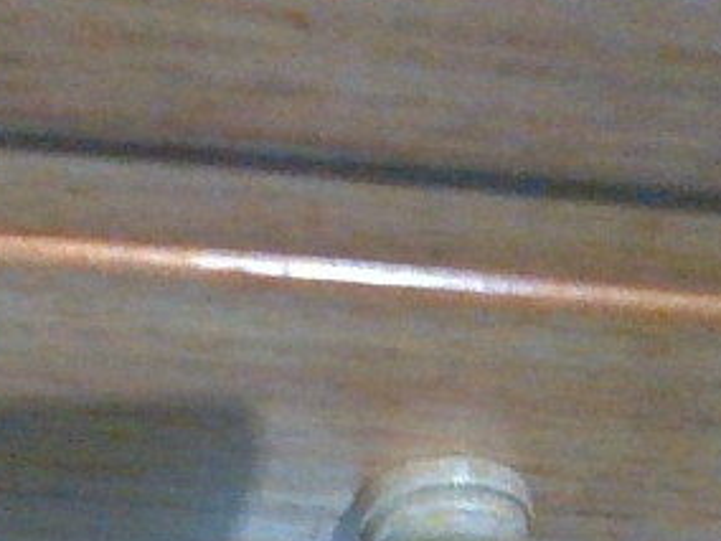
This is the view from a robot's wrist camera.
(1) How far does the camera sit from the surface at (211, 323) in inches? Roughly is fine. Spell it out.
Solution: three inches
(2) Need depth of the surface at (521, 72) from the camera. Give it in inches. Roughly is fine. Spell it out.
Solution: three inches
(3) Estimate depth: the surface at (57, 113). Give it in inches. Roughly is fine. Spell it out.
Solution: three inches
